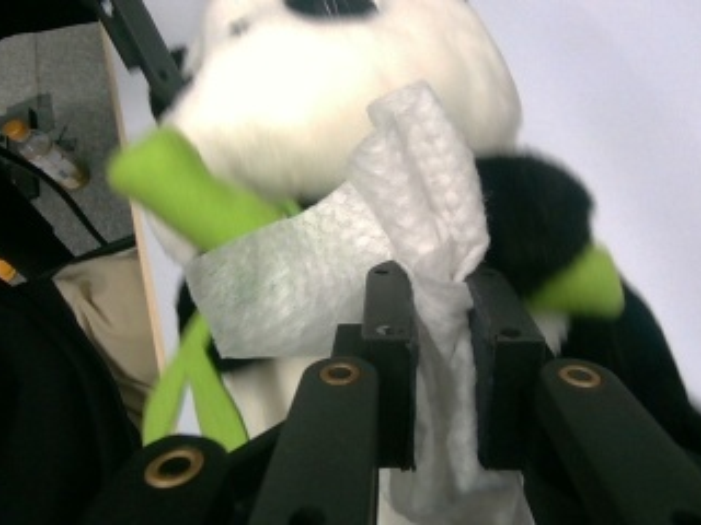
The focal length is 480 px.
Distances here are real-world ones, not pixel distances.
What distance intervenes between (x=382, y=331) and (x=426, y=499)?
3.3 centimetres

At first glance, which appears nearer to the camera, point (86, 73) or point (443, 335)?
point (443, 335)

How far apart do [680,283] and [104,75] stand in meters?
1.496

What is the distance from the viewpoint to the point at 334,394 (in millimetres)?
65

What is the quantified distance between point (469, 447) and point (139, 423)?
32.8 cm

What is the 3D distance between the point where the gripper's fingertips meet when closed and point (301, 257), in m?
0.029

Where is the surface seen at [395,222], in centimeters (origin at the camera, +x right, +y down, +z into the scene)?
(1.0, -0.9, 10.5)

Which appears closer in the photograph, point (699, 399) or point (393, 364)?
point (393, 364)

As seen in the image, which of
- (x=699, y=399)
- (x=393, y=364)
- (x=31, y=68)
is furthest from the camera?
(x=31, y=68)

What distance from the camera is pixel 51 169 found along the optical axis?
112.6cm

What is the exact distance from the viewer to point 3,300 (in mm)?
356

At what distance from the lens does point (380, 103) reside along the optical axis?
0.115 meters

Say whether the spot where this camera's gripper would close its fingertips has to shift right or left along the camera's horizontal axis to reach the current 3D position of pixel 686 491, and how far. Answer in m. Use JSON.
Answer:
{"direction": "right", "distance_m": 0.018}

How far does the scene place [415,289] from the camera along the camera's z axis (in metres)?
0.095

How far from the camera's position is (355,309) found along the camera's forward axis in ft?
0.355

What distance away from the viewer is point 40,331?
34.1 cm

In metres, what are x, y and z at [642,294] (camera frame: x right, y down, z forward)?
(0.139, 0.015, 0.216)

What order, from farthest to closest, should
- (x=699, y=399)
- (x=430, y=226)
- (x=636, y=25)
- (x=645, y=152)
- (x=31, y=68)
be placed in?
(x=31, y=68)
(x=636, y=25)
(x=645, y=152)
(x=699, y=399)
(x=430, y=226)

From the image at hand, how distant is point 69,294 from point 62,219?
3.010 ft

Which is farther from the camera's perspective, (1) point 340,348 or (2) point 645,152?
(2) point 645,152

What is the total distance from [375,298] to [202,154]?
0.087 metres

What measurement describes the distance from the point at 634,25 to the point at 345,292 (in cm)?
29.3

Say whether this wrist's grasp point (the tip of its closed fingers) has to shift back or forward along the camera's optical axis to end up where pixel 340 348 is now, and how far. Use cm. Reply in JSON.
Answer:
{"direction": "back", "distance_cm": 3.1}

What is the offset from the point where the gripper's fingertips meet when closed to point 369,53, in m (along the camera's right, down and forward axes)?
(-0.010, -0.074, 0.042)

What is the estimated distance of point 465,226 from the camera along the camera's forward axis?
0.100 m

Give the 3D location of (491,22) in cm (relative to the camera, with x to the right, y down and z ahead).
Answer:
(9.2, -15.6, 30.3)

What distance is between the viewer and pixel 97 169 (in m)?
1.213
